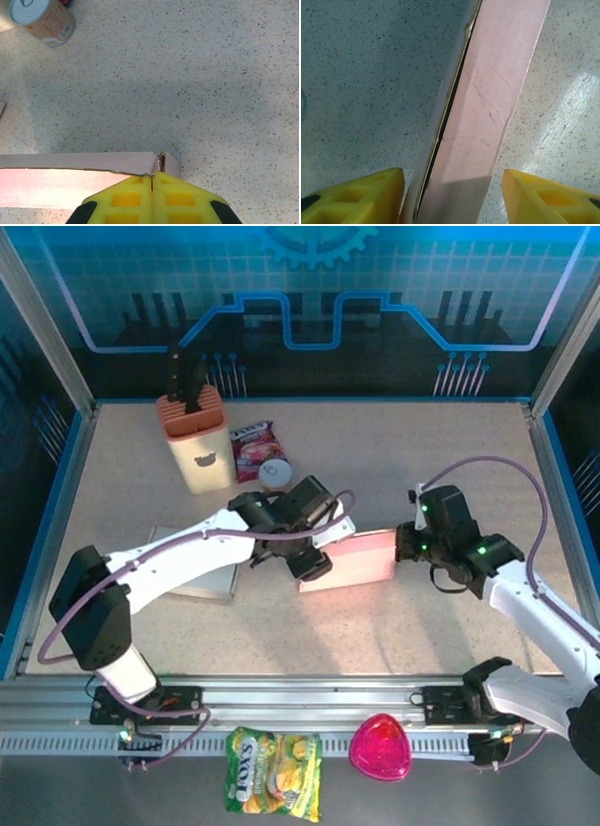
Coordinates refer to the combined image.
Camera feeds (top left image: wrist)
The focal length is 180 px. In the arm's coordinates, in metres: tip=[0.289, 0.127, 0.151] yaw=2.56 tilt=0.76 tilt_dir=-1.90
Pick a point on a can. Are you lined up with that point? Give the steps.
Can: at (44, 20)
Spot straight below the gripper: (178, 171)
Gap right in the image ≈ -0.184 m
Gap up in the image ≈ 0.219 m
Image right, in the arm's axes = (cos(yaw), sin(yaw)) = (cos(2.56), sin(2.56)) = (-0.836, 0.549)
Image up, in the arm's axes = (-sin(yaw), cos(yaw)) = (-0.549, -0.836)
Move = gap right * image right + gap up * image up = -0.184 * (-0.836, 0.549) + 0.219 * (-0.549, -0.836) = (0.034, -0.284) m
New position = tip + move = (0.289, 0.127) + (0.034, -0.284) = (0.323, -0.157) m
Length of the move = sqrt(0.034^2 + (-0.284)^2) = 0.286 m
Lined up (within 0.02 m)? 0.286 >= 0.02, so no
